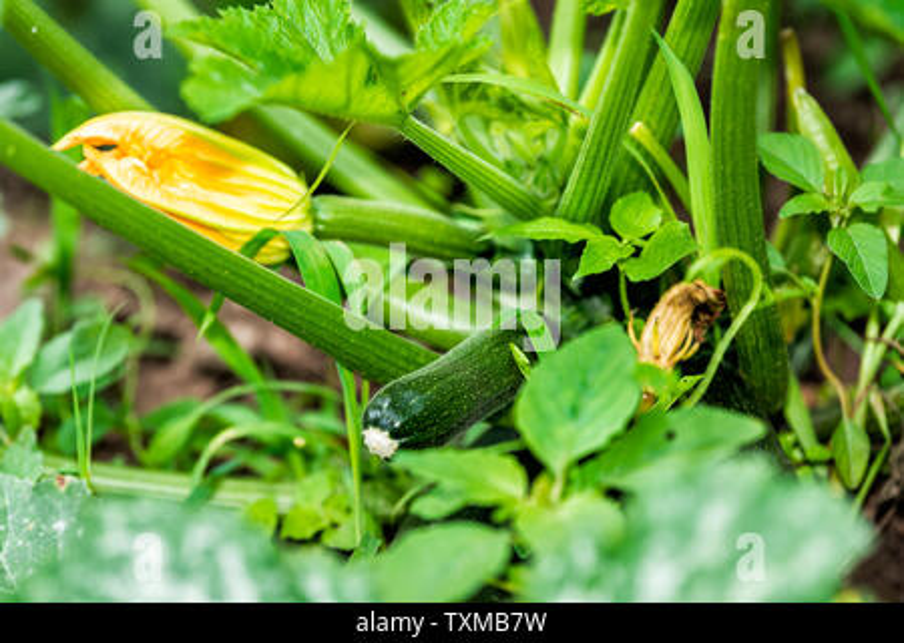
<question>Grasp planning: width of the zucchini seen at (x=444, y=394)?
a) 5.9 cm
b) 3.4 cm</question>
<answer>b</answer>
<question>What gripper opening do I need for the yellow squash blossom seen at (x=195, y=177)?
a) 8.6 cm
b) 15.3 cm
c) 4.8 cm</question>
<answer>c</answer>
<question>will need to grip the green plant stem seen at (x=175, y=485), how wide is it</question>
<answer>1.6 cm</answer>
<question>wondering how long the yellow squash blossom seen at (x=195, y=177) is
a) 12.7 cm
b) 20.3 cm</question>
<answer>a</answer>
<question>Say the depth of the zucchini seen at (x=444, y=394).
a) 20.4 cm
b) 36.3 cm
c) 64.5 cm</question>
<answer>c</answer>
